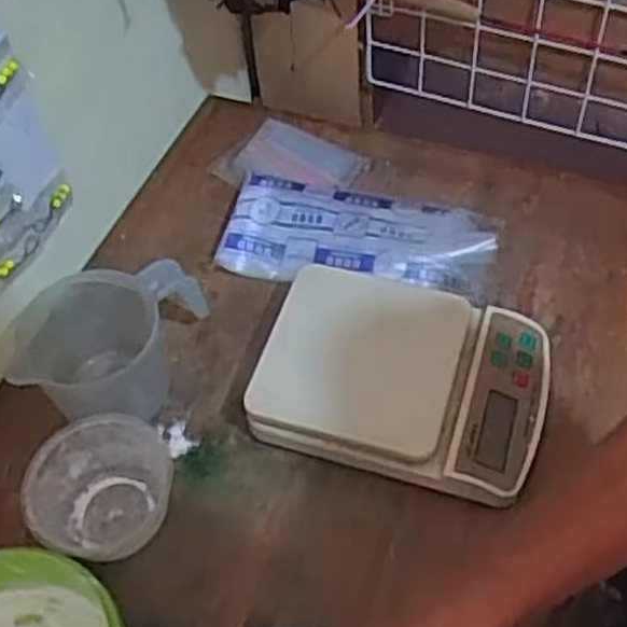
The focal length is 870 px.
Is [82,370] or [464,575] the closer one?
[464,575]

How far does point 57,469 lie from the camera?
655mm

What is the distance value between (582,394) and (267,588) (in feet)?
0.956

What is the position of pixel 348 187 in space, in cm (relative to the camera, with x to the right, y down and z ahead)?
(3.5, -12.4, 85.0)

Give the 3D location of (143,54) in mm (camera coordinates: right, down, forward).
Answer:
(-158, -242, 802)

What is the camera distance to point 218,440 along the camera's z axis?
69.4 cm

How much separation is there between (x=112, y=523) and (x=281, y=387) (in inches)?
6.19

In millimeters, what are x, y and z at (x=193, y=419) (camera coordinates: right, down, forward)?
(-96, 84, 713)

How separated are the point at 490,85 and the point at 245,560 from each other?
52.2cm

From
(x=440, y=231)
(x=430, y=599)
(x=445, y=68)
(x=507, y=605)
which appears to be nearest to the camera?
(x=507, y=605)

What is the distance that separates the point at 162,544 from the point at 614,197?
1.682 ft

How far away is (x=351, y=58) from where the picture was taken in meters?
0.942

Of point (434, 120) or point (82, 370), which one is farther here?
point (434, 120)

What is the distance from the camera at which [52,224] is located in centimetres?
71.2

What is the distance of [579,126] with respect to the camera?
2.825 feet

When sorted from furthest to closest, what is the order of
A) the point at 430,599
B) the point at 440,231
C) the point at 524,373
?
1. the point at 440,231
2. the point at 524,373
3. the point at 430,599

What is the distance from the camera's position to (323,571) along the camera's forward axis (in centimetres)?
64.3

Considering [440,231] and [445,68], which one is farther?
[445,68]

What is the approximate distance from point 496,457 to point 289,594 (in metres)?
0.178

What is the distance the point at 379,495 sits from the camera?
65.8 cm

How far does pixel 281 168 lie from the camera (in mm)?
851

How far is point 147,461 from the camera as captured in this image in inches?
26.50

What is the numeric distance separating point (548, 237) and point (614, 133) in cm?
15.3
